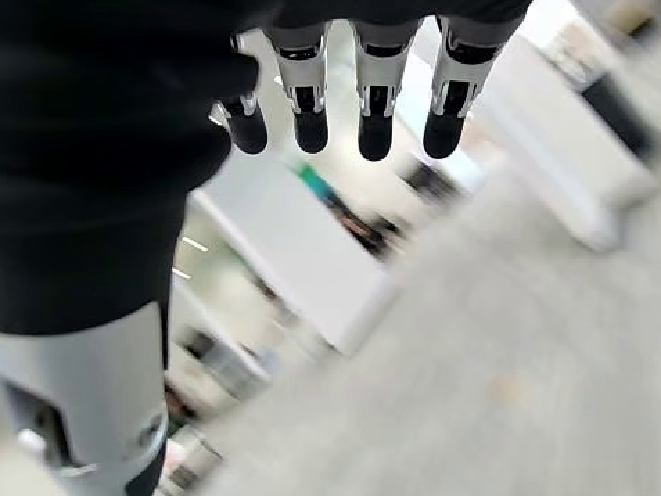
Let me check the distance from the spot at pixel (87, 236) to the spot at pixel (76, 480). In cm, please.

I get 8.4 centimeters.

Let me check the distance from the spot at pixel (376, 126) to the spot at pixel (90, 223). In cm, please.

I get 13.8 centimeters.

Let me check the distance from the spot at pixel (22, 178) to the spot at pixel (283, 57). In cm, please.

I get 11.2 centimeters.

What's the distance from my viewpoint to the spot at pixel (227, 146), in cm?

The camera is 7.8 centimeters from the spot at pixel (227, 146).

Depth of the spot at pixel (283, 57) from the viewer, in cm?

The camera is 14.9 centimeters from the spot at pixel (283, 57).

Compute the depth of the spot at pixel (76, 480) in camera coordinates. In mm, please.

Somewhere near 113 millimeters.

